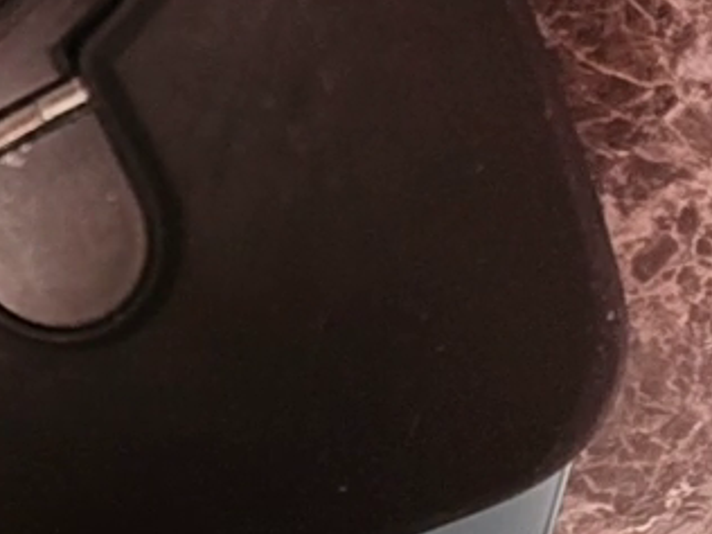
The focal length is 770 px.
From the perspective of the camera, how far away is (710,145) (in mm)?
76

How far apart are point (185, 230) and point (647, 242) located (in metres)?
0.050

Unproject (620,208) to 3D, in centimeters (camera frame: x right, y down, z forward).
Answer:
(2.8, -0.6, 7.7)

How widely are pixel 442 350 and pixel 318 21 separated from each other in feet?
0.086

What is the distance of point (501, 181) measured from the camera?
0.187ft

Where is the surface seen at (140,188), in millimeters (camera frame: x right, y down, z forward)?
(-15, -6, 53)

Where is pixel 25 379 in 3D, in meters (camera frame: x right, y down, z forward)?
(-0.026, 0.009, 0.057)

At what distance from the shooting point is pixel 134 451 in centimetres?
6.0

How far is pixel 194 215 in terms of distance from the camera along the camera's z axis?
55 millimetres

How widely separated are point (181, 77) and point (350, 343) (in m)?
0.023

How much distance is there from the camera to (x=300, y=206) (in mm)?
56

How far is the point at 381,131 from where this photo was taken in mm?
55

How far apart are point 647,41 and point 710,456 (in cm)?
5.4

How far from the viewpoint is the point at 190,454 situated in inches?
2.36

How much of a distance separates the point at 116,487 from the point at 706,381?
69 millimetres

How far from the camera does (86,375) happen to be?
0.057 meters

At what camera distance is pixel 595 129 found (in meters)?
0.073
